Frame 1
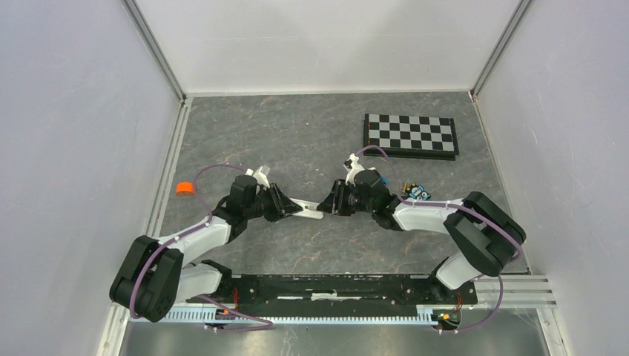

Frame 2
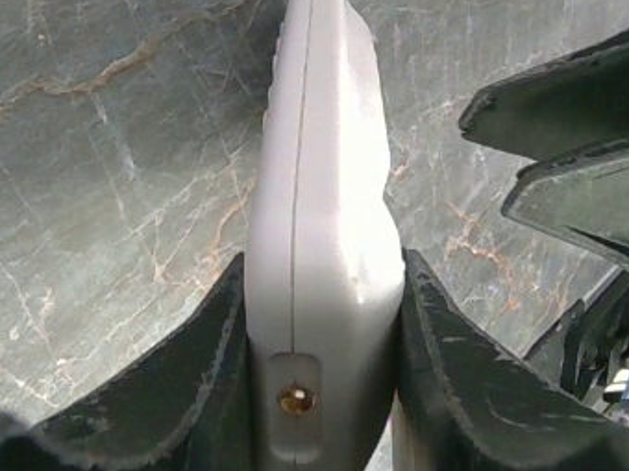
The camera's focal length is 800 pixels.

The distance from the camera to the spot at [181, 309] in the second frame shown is 211 mm.
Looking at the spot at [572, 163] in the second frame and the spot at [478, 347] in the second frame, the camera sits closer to the spot at [478, 347] in the second frame.
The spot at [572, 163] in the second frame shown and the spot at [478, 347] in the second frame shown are 89 mm apart.
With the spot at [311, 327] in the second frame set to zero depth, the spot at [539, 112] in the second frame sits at 100 mm.
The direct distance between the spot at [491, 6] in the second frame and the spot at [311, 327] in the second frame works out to 232 mm.
